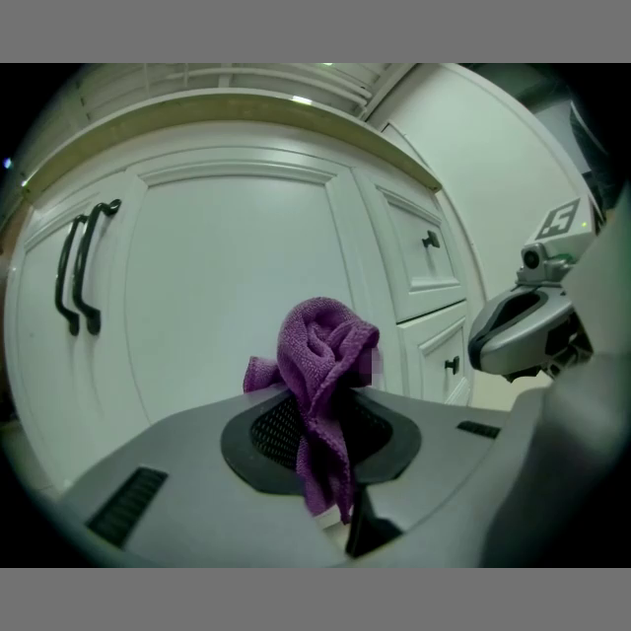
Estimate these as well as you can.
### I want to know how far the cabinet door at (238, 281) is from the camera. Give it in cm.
10.0 cm

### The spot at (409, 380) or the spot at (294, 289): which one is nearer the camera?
the spot at (294, 289)

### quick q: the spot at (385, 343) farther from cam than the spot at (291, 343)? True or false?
true

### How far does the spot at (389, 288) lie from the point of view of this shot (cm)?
15.2 cm

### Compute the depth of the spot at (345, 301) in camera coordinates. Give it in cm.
13.3 cm

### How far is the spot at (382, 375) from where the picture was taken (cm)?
13.6 cm

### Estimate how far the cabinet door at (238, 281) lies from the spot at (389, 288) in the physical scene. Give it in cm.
14.7 cm

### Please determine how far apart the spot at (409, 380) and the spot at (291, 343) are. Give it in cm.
15.3 cm

